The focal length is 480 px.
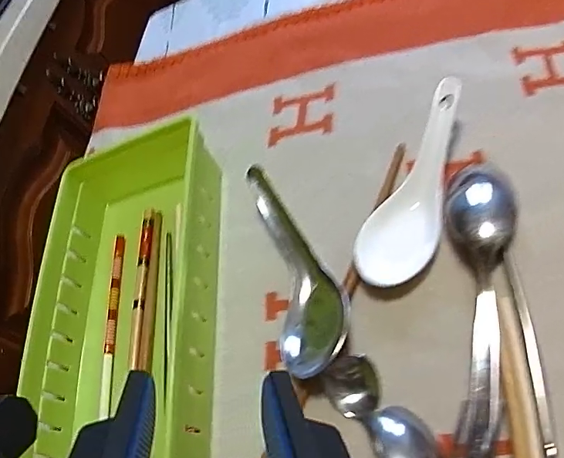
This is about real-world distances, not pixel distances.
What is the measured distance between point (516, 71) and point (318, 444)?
0.273 metres

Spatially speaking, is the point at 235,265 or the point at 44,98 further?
the point at 44,98

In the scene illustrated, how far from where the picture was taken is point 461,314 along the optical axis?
0.712 ft

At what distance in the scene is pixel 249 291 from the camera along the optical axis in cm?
27.0

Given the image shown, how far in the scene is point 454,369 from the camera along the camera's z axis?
205mm

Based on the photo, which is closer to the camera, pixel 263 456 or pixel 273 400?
pixel 273 400

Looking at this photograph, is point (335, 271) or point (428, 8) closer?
point (335, 271)

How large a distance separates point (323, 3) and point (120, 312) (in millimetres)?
310

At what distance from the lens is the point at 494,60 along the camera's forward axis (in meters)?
0.280

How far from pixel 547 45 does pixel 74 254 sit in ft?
1.197

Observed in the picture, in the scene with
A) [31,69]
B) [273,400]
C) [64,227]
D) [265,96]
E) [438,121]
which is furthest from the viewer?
[31,69]

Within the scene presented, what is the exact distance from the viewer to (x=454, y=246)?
0.235 meters

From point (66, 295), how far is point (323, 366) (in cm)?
18.8

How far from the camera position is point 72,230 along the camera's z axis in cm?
31.6

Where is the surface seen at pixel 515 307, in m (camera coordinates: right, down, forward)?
(0.115, 0.035, 0.207)

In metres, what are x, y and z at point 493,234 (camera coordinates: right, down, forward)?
(0.106, 0.001, 0.219)

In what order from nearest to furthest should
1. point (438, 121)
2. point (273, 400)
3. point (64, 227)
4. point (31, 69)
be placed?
1. point (273, 400)
2. point (438, 121)
3. point (64, 227)
4. point (31, 69)

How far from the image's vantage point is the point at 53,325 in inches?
10.95

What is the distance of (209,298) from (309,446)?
0.182 metres

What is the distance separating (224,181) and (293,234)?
8.6 centimetres

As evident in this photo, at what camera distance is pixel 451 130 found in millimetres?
245

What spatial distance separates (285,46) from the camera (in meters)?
0.366

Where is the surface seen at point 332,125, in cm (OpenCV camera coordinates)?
(3.5, -6.8, 30.6)
